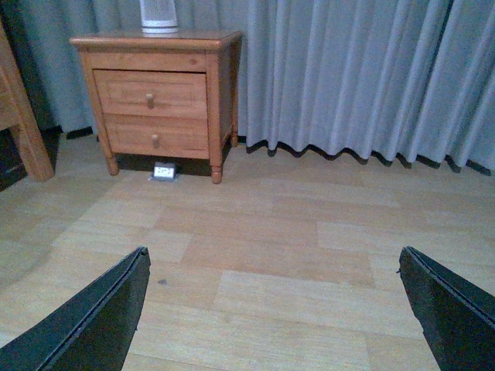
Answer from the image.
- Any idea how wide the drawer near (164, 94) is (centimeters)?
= 13.6
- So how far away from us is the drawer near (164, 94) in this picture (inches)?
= 38.2
